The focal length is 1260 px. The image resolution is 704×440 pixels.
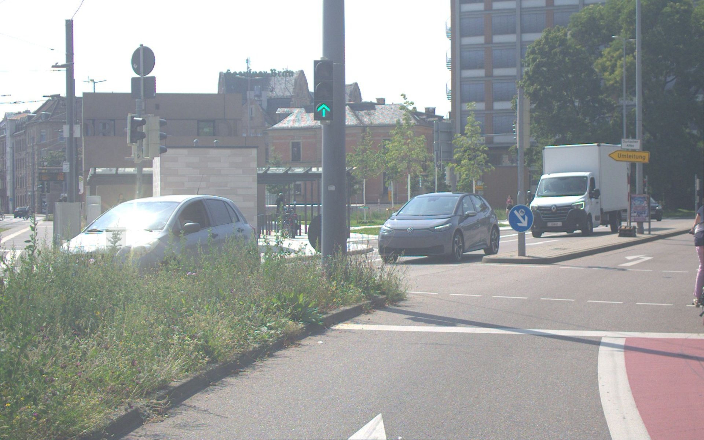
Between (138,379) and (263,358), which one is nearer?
(138,379)

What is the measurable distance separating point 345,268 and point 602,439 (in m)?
7.22

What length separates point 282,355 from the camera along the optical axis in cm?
1154

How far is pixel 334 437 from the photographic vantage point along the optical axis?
7.85 metres

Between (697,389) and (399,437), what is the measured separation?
320 centimetres

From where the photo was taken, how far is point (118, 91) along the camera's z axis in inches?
2827

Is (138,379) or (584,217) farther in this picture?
(584,217)

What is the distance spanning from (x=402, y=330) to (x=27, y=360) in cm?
746

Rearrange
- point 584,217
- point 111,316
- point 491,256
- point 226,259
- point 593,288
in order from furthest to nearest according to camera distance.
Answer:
point 584,217 → point 491,256 → point 593,288 → point 226,259 → point 111,316

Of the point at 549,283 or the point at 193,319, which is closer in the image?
the point at 193,319

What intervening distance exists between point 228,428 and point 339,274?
24.7 ft

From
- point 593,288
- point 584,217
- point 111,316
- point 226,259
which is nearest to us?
point 111,316

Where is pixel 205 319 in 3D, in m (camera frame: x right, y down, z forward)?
(-1.20, 0.86, 10.44)

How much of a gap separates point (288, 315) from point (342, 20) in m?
5.53

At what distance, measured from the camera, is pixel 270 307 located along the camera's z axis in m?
12.9

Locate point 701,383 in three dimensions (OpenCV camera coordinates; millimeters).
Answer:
(2861, 1357, 10221)

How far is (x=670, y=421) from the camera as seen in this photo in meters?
8.65

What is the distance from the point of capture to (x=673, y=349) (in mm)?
12618

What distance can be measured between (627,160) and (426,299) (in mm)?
21739

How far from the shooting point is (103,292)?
10.3 m

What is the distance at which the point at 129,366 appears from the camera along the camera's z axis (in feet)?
28.5

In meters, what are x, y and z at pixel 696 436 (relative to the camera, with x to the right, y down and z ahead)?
(2.24, 1.42, 8.12)

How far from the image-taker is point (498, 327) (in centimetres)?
1411
